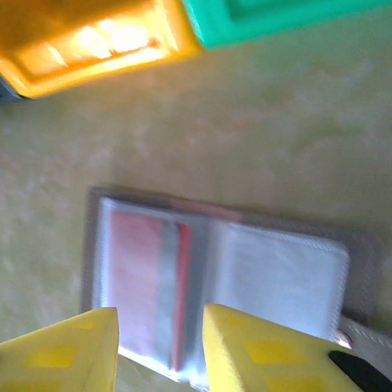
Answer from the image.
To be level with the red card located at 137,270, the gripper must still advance 82 mm.
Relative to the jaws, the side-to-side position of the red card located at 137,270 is 12 mm to the left.
